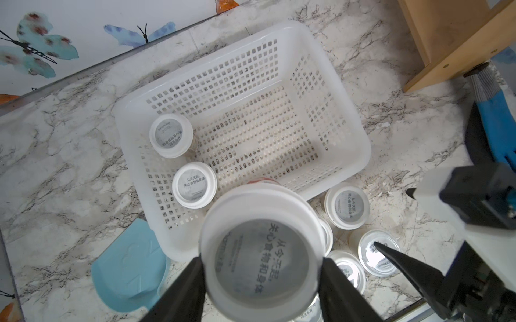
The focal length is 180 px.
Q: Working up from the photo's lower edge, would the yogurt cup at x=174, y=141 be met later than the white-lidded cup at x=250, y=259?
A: yes
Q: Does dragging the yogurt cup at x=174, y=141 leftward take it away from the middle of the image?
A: yes
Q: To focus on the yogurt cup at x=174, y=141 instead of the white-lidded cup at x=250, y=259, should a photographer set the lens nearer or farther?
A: farther
